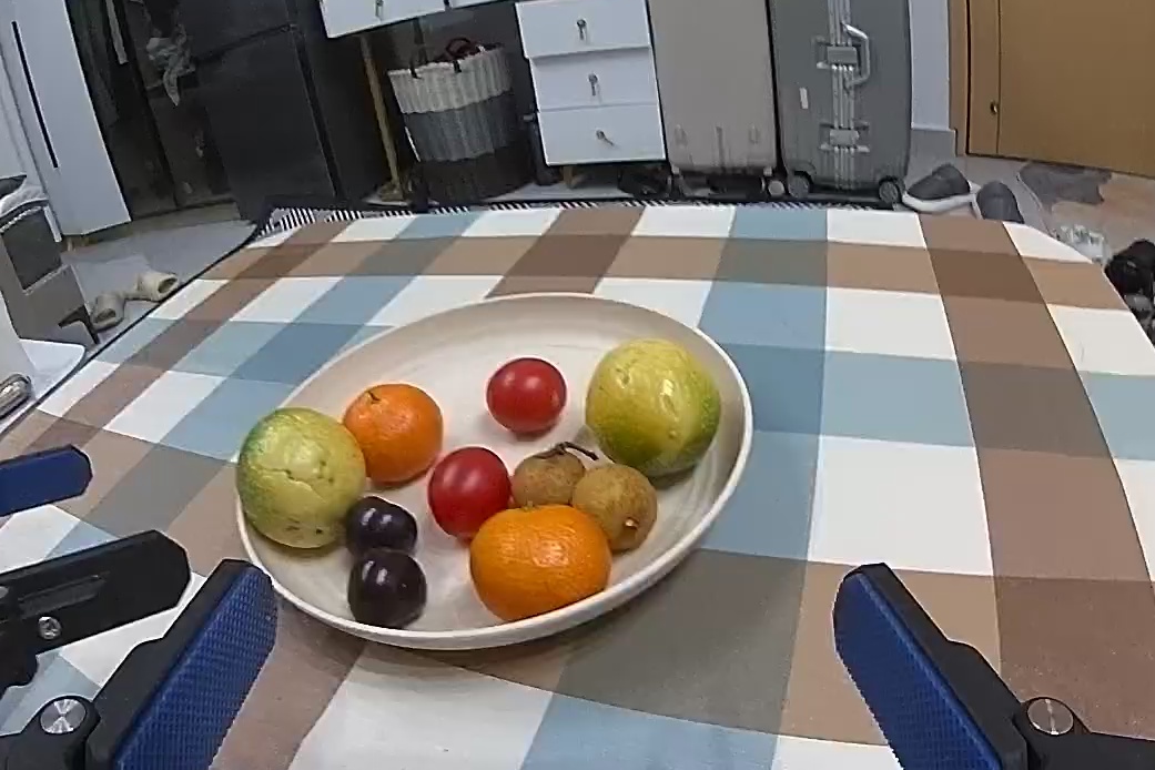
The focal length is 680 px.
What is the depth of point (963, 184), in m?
1.564
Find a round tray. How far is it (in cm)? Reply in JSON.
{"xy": [446, 354], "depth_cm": 33.1}
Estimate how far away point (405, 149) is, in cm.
235.8
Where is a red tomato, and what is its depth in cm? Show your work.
Location: (526, 394)
Edge pixels: (494, 372), (559, 418)
Size in the image = sqrt((559 - 494)^2 + (418 - 372)^2) = 80 px
True size ≈ 3.1 cm
Distance from the camera = focal length * true size / size in the image = 680 * 3.1 / 80 = 26.4 cm
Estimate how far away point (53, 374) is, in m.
0.691
